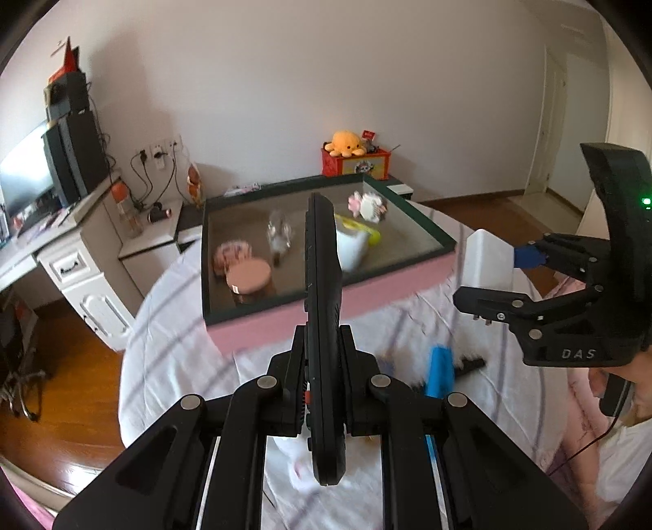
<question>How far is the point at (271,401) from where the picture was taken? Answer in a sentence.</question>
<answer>Looking through the camera, the point at (271,401) is about 6.8 cm away.</answer>
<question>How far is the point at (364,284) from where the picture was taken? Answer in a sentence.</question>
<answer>Looking through the camera, the point at (364,284) is about 23.3 cm away.</answer>
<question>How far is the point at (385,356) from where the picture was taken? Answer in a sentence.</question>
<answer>Looking through the camera, the point at (385,356) is about 22.3 cm away.</answer>
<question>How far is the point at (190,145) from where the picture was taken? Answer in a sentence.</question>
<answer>Looking through the camera, the point at (190,145) is about 101.0 cm away.</answer>
